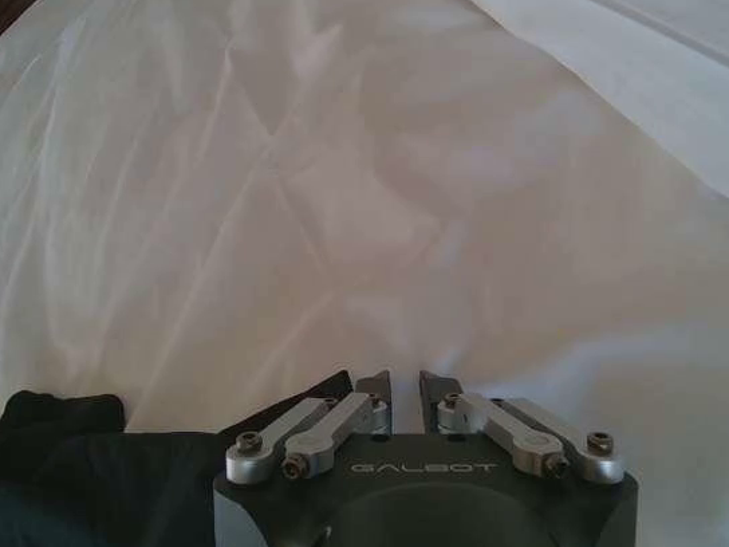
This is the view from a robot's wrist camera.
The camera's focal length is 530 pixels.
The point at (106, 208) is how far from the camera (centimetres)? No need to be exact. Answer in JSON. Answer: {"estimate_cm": 46}
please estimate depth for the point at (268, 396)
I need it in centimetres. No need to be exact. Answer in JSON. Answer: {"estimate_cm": 26}
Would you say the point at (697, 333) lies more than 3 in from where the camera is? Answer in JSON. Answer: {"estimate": true}
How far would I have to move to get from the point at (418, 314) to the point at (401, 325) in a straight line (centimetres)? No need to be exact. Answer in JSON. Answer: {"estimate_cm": 1}
